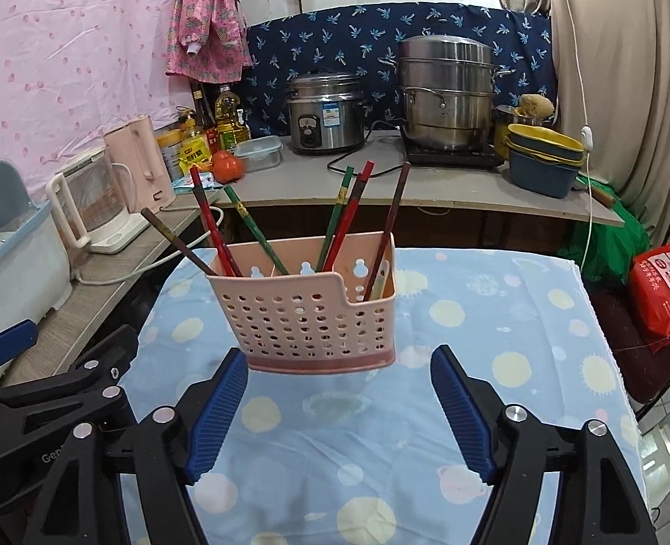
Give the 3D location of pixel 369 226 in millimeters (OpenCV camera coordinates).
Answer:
(89, -118, 782)

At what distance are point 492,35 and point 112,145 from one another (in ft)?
3.986

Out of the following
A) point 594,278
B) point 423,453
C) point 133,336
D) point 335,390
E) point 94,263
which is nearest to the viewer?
point 133,336

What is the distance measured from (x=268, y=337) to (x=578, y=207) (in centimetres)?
75.4

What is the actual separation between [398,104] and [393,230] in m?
0.594

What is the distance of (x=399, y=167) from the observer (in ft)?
2.480

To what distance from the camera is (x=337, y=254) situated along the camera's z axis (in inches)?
12.70

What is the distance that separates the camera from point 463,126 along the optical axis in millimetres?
696

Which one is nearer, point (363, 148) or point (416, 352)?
point (416, 352)

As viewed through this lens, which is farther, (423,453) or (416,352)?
(416,352)

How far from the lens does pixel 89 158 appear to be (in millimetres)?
440

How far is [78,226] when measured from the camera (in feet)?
1.580

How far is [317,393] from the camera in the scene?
0.327m

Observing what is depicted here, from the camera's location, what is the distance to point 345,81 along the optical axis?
0.794 meters

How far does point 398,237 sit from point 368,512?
2.225ft

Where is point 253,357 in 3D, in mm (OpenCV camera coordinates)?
(-98, 102, 352)

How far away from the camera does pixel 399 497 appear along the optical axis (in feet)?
0.727

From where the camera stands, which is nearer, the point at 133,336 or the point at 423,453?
the point at 133,336

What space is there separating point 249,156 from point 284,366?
677 mm

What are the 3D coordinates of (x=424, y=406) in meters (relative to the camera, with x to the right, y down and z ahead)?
(0.095, 0.142, 0.296)

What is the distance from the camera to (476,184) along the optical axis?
676 mm

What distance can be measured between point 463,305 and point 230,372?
1.236 ft

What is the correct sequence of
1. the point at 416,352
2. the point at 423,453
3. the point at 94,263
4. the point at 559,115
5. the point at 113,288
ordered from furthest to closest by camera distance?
the point at 559,115, the point at 94,263, the point at 113,288, the point at 416,352, the point at 423,453
